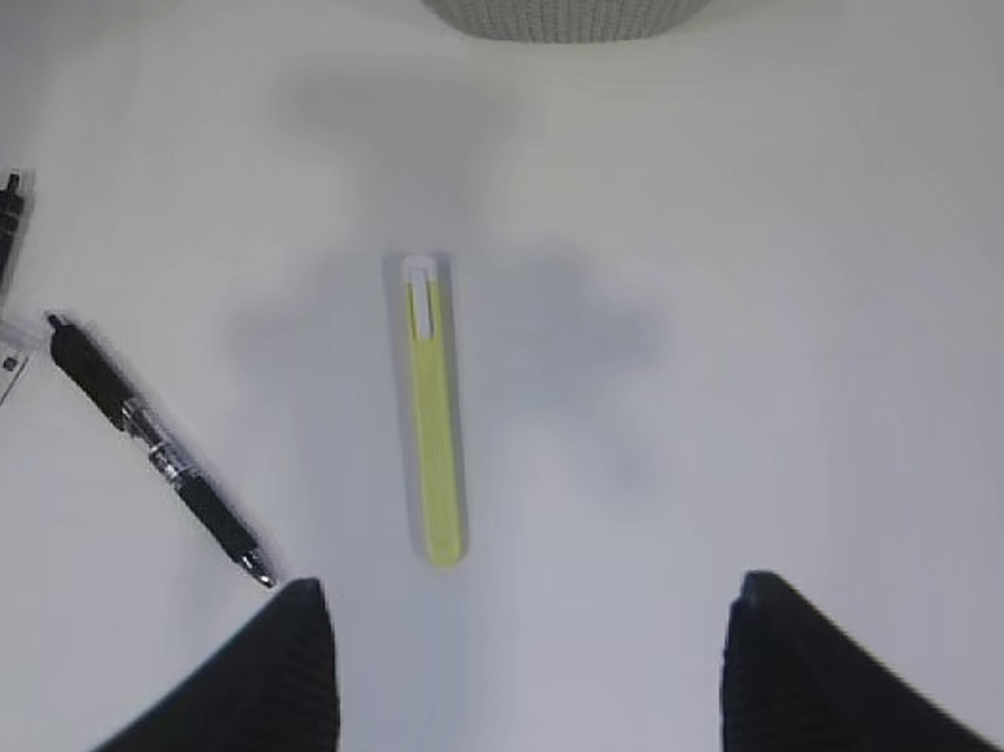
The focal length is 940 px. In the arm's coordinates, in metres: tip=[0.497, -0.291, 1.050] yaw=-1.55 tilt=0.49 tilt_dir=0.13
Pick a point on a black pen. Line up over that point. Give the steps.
Black pen: pixel (75, 351)
Where the gripper would land: (544, 503)
Error right in the image ~ -0.193 m
Error up in the image ~ 0.064 m
Image right, in the arm's axes = (cos(yaw), sin(yaw)) = (cos(-1.55), sin(-1.55)) = (0.021, -1.000)
Image up, in the arm's axes = (-sin(yaw), cos(yaw)) = (1.000, 0.021)
Move = error right * image right + error up * image up = -0.193 * (0.021, -1.000) + 0.064 * (1.000, 0.021) = (0.060, 0.194) m
Target = tip + move = (0.497, -0.291) + (0.060, 0.194) = (0.557, -0.097) m
Distance to move = sqrt(0.060**2 + 0.194**2) = 0.203 m
Lined up already (within 0.02 m)? 0.203 >= 0.02, so no
